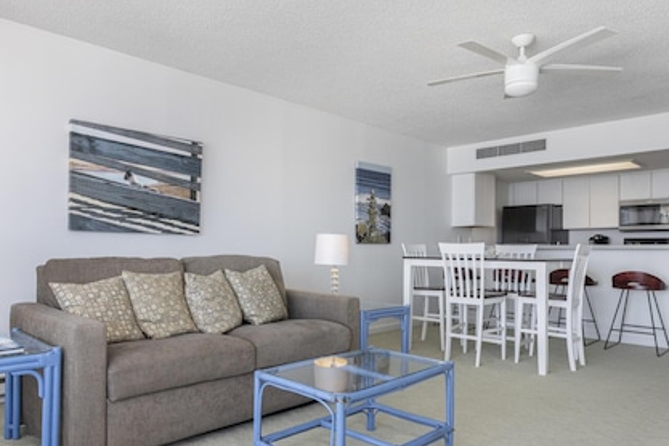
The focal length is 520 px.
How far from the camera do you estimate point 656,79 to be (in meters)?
4.54

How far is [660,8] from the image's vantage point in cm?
326

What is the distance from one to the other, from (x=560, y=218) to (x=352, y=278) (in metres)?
3.97

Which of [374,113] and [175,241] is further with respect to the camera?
[374,113]

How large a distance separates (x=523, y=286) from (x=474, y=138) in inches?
91.7

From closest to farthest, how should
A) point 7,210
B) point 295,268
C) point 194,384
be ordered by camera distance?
point 194,384 < point 7,210 < point 295,268

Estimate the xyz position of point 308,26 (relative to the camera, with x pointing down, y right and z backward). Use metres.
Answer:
(-1.25, -0.17, -3.46)

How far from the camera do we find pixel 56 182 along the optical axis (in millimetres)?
3426

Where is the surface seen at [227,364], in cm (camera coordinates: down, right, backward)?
(72, -55, -258)

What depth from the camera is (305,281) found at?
16.8 feet

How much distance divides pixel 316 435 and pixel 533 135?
200 inches

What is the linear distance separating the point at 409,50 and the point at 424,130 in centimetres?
247

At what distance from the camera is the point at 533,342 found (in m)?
4.90

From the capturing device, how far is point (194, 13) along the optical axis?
10.7 feet

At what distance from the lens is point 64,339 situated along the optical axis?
83.4 inches

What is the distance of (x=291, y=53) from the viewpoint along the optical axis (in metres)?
3.92

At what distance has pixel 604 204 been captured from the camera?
7671 mm

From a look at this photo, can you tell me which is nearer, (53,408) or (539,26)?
(53,408)

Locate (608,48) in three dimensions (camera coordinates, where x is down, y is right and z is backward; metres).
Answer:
(-1.20, 1.91, -3.88)

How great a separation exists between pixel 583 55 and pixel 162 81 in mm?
3129

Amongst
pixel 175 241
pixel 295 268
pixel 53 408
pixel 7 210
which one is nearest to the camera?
pixel 53 408

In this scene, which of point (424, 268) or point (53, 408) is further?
point (424, 268)

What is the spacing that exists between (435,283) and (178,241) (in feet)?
12.0
